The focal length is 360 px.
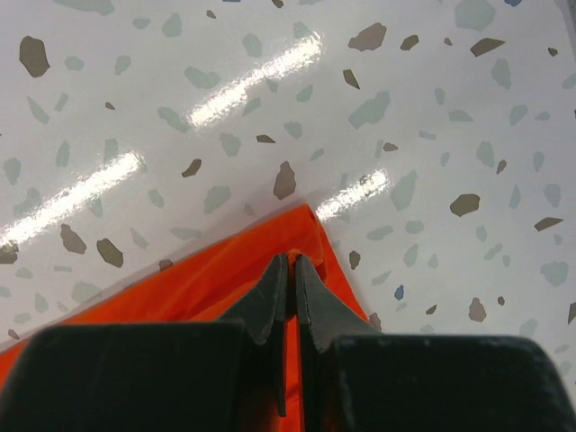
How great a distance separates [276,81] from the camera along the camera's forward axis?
0.628 ft

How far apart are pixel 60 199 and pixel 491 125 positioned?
0.839ft

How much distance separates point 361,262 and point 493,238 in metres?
0.09

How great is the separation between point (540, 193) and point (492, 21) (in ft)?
0.35

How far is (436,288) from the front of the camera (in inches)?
9.38

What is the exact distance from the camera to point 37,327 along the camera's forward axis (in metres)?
0.23

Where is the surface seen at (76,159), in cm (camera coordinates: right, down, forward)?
(-12.3, -3.5, 19.7)

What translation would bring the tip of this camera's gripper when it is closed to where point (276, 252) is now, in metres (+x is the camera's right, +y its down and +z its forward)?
(-0.010, 0.001, 0.068)

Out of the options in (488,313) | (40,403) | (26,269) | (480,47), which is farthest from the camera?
(488,313)

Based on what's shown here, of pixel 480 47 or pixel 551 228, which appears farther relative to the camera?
pixel 551 228

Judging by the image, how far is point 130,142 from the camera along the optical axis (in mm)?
196

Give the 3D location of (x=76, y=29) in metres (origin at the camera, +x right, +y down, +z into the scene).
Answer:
(-0.111, -0.098, 0.177)

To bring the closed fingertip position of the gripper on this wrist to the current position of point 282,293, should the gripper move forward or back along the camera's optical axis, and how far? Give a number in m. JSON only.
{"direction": "back", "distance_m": 0.048}

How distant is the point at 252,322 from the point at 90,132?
0.556 ft

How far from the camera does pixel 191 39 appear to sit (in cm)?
18.2

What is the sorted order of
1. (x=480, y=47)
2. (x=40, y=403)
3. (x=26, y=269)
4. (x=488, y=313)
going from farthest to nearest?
(x=488, y=313)
(x=26, y=269)
(x=480, y=47)
(x=40, y=403)

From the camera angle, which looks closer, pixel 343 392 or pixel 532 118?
pixel 343 392

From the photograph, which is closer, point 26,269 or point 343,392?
point 343,392

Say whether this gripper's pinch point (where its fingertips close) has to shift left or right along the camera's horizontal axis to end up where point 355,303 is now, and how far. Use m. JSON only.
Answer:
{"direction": "right", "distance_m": 0.042}

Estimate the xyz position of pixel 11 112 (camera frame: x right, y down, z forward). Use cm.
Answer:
(-15.2, -5.9, 18.7)

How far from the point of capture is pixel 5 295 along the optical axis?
0.722 feet

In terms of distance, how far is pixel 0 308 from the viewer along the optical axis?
0.730 feet

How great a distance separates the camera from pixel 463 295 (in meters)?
0.24

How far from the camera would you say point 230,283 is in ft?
0.72

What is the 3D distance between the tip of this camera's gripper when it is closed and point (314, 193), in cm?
7.3

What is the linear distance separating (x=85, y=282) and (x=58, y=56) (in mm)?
130

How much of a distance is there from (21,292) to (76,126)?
0.374 feet
